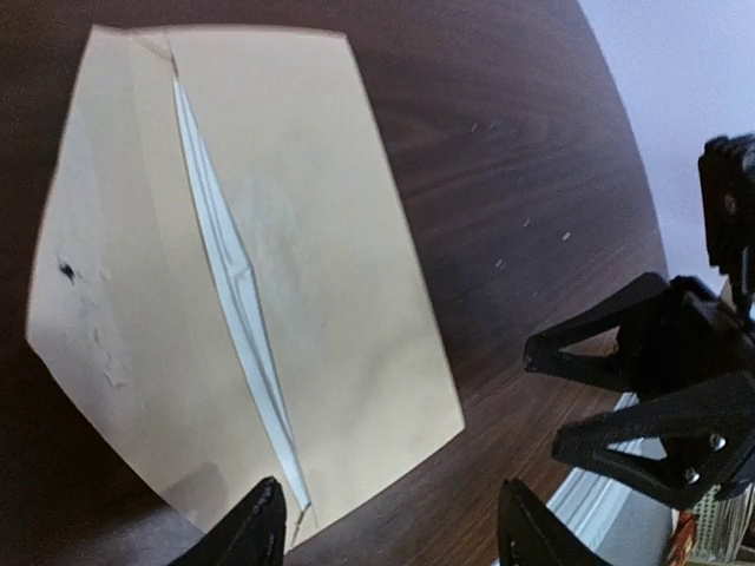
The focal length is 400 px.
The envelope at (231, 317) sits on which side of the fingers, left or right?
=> Left
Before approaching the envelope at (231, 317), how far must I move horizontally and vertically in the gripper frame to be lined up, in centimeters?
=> 5.8 centimeters left, 2.3 centimeters up
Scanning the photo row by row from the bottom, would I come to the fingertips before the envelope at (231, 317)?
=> Yes
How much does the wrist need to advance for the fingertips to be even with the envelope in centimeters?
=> 5.7 centimeters
